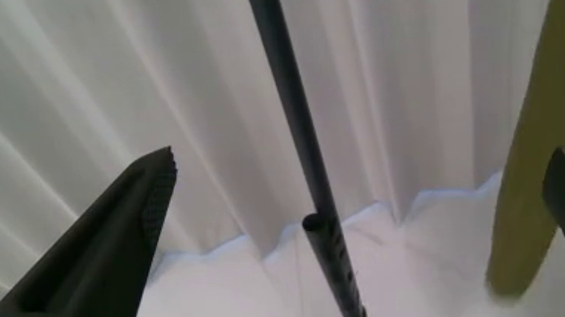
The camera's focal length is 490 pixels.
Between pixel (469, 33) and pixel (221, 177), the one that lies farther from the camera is pixel (221, 177).
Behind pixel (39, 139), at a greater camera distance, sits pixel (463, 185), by 215 millimeters.
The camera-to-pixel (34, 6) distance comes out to 907 millimeters.
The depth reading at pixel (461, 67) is 1054 millimeters.
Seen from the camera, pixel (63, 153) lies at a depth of 1140 millimeters.
